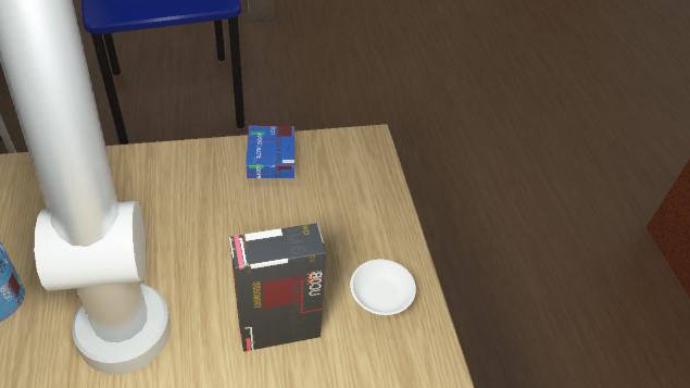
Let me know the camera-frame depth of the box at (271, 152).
945mm
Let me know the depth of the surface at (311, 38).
2529mm
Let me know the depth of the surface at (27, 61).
481mm
